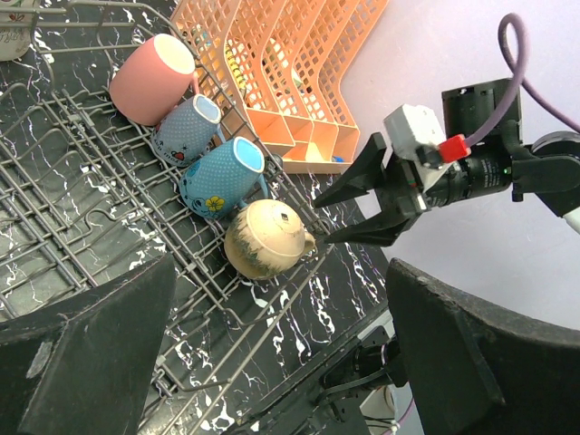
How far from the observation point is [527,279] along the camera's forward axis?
2.159 feet

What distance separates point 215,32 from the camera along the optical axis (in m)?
0.568

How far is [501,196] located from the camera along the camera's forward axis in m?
0.659

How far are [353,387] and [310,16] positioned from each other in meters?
0.620

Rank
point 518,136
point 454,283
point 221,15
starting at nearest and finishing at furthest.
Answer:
1. point 518,136
2. point 221,15
3. point 454,283

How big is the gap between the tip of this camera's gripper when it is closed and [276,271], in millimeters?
312

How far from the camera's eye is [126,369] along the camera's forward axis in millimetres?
104

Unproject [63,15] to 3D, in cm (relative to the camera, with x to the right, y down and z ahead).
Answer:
(-31.1, -28.9, 49.7)

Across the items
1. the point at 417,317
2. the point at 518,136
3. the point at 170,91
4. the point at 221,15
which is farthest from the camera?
the point at 221,15

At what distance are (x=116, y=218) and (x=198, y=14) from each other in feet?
1.277

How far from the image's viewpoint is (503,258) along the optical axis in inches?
26.66

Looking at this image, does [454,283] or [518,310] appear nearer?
[518,310]

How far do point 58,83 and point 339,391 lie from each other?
1.838ft

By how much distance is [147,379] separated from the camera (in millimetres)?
119

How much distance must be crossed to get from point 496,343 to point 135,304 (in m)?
0.097

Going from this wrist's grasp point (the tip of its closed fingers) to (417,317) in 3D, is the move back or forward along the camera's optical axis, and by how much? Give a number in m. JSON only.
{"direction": "back", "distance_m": 0.037}

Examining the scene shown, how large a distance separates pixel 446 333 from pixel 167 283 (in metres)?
0.100

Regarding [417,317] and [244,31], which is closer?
[417,317]

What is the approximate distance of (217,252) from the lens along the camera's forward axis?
1.612 feet

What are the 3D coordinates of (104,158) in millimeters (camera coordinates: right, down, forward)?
(-221, -76, 436)

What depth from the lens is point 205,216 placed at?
19.09 inches

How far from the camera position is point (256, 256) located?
0.439 metres

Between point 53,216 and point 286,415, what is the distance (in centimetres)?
36.6

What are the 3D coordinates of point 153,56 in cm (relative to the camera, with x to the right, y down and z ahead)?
(-15.6, -19.6, 42.3)

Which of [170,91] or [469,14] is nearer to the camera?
[170,91]

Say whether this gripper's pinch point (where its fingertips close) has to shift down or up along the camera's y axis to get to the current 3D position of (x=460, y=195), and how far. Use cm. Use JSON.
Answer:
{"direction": "up", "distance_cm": 4.5}

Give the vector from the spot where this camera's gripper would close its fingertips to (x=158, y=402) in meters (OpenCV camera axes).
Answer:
(-0.126, 0.168, 0.211)
